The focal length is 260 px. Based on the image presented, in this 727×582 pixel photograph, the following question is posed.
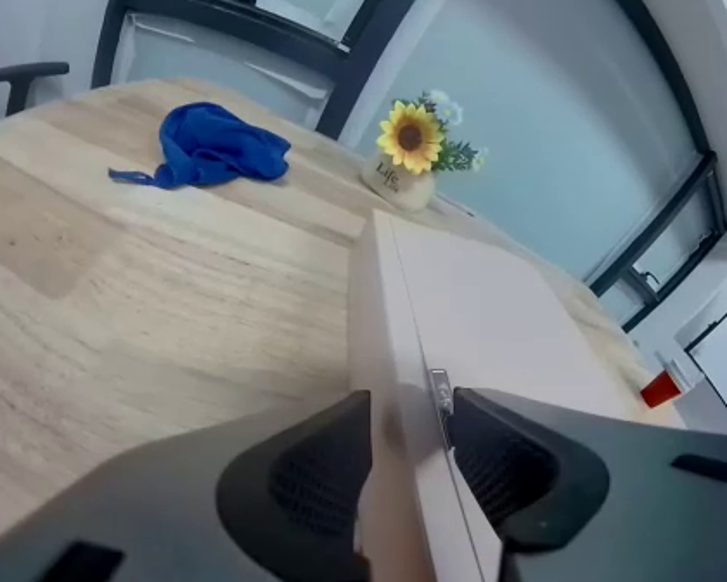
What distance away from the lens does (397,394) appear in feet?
0.374

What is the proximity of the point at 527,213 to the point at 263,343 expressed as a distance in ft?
3.828

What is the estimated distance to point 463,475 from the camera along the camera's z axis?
102mm

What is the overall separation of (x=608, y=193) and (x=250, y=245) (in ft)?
4.723

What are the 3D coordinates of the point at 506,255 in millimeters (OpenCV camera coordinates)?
(138, -33, 225)

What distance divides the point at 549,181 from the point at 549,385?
3.597 feet

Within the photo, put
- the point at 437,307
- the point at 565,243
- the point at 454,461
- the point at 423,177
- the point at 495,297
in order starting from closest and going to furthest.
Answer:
the point at 454,461 < the point at 437,307 < the point at 495,297 < the point at 423,177 < the point at 565,243

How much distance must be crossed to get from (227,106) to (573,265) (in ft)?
5.285

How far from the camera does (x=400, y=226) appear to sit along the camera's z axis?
7.53 inches

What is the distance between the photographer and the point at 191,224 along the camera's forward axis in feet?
0.632

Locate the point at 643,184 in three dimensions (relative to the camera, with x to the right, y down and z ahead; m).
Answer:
(1.370, -0.509, 0.764)

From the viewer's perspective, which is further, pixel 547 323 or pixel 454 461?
pixel 547 323

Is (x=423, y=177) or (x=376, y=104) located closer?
(x=423, y=177)

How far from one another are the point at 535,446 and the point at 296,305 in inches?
6.61

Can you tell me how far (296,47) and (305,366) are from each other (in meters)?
0.871

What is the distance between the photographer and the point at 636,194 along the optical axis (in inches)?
31.76

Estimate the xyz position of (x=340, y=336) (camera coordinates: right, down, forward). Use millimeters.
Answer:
(-17, 33, 189)

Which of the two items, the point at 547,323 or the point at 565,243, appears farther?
the point at 565,243

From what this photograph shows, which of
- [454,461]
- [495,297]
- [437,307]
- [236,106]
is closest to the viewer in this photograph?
[454,461]

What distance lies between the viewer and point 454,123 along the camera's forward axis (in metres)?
0.318

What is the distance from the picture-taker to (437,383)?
0.126 m

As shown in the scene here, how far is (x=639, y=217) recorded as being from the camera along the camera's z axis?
34.92 inches

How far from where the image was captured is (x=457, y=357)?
0.126 metres
